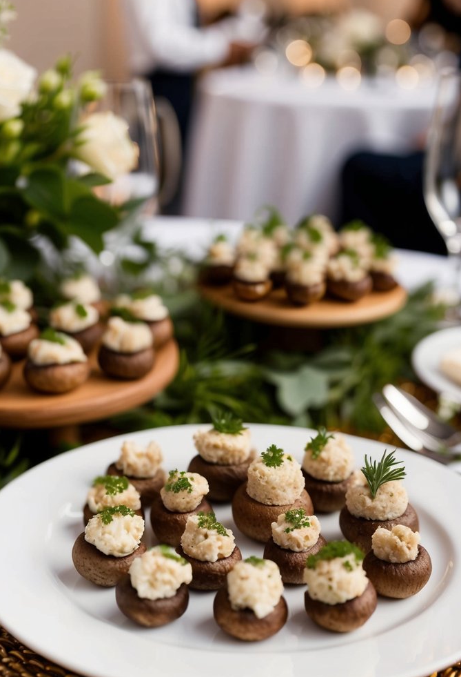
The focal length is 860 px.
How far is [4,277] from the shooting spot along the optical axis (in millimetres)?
1043

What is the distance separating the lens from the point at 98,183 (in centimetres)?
106

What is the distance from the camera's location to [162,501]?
67cm

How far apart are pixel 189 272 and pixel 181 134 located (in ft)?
13.7

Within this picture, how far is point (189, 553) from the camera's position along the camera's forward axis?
603mm

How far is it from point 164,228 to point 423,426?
2.85 ft

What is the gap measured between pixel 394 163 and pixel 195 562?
2.74 metres

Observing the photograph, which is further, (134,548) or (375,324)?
(375,324)

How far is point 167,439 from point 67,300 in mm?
290

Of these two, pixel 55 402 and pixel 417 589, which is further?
pixel 55 402

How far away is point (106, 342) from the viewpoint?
0.91 metres

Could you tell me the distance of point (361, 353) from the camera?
1125mm

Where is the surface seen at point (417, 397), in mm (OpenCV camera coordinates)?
(236, 74, 1086)

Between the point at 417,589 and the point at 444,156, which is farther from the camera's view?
the point at 444,156

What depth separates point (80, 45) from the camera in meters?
8.67

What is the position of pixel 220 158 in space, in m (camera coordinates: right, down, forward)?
(-0.04, -0.75, 3.59)

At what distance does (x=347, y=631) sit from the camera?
553 mm

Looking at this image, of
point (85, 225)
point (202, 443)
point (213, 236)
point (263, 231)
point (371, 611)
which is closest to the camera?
point (371, 611)

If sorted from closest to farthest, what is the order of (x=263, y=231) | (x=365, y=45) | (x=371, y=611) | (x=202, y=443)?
(x=371, y=611)
(x=202, y=443)
(x=263, y=231)
(x=365, y=45)

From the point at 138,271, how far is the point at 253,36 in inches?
190

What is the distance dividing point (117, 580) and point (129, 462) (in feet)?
0.43

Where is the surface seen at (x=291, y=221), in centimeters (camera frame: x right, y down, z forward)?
(23, -44, 326)

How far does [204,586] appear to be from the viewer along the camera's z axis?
1.96 feet
